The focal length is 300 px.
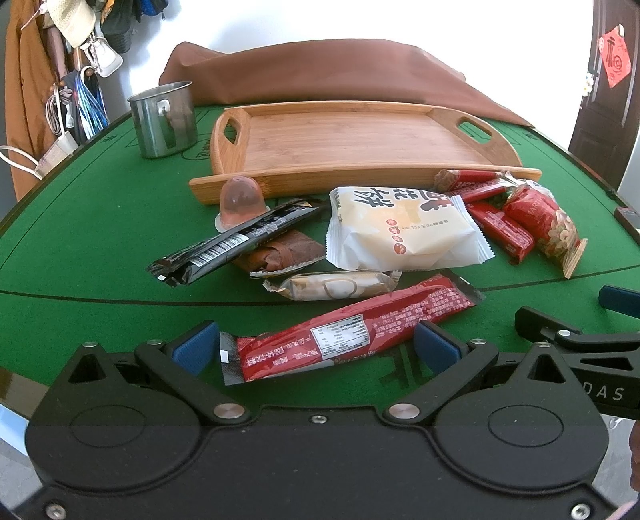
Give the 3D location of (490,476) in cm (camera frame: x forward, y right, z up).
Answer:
(3.5, 3.1, -4.0)

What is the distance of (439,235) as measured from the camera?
17.5cm

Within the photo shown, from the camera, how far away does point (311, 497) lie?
37 millimetres

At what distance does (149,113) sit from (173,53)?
0.315 m

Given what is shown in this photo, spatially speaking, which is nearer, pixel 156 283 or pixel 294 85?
pixel 156 283

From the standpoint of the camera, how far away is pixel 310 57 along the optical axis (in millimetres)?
532

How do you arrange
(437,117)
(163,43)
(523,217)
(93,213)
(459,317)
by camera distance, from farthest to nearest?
(163,43)
(437,117)
(93,213)
(523,217)
(459,317)

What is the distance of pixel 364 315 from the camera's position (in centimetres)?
14.9

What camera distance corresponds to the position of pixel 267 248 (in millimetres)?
179

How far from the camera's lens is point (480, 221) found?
22.3 centimetres

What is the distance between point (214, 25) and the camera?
76.9 cm

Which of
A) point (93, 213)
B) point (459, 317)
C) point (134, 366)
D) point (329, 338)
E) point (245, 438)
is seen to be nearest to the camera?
point (245, 438)

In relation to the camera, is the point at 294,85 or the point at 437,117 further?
the point at 294,85

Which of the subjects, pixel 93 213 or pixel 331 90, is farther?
pixel 331 90

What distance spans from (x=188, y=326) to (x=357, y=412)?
0.129 meters

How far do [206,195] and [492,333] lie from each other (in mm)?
239

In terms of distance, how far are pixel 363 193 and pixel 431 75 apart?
1.757ft

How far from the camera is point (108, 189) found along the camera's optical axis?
29.0 cm

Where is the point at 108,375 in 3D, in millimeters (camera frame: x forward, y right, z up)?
(63, -58, -34)

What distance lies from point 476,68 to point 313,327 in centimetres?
121.2

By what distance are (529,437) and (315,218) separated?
8.09 inches

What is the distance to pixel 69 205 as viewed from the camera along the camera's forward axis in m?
0.269

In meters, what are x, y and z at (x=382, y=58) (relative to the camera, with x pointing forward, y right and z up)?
(0.571, 0.146, 0.449)
